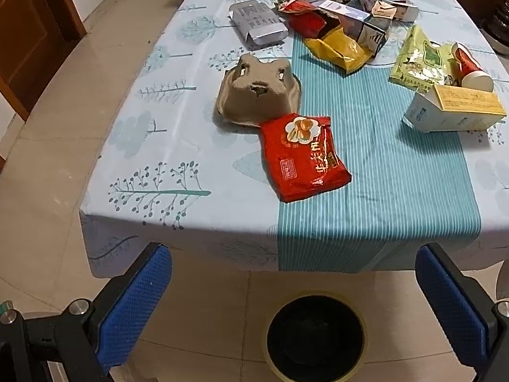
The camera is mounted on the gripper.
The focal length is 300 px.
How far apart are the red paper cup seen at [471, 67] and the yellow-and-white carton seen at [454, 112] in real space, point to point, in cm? 11.7 cm
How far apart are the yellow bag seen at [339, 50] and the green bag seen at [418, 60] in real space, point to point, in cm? 12.3 cm
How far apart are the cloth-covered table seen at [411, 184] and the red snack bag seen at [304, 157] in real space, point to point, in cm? 12.6 cm
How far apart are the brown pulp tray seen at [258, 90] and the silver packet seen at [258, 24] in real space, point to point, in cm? 18.4 cm
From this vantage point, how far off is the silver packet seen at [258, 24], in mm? 443 mm
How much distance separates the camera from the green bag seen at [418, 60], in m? 0.397 m
